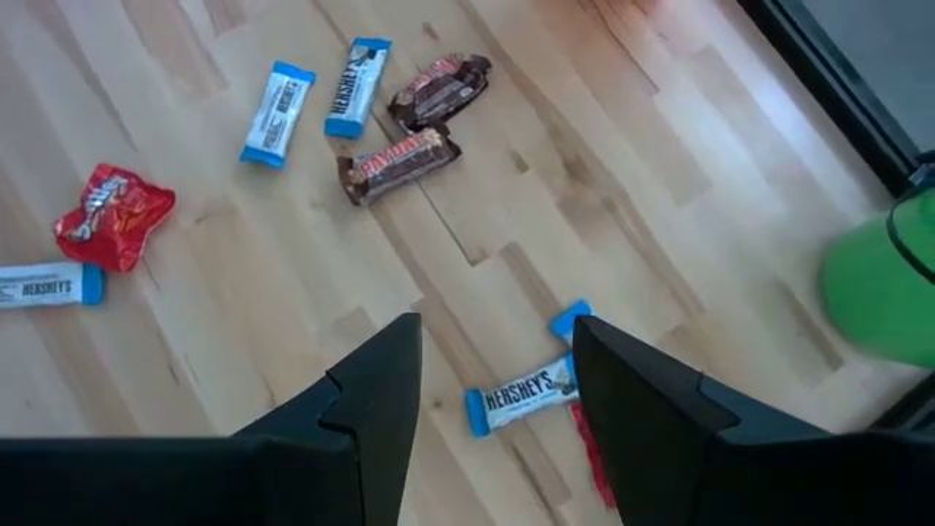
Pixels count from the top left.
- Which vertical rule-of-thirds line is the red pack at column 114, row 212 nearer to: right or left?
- left
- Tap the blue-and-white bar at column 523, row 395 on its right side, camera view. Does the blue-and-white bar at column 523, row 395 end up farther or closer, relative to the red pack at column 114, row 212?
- closer
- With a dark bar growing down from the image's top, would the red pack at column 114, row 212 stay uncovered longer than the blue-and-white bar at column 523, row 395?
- no
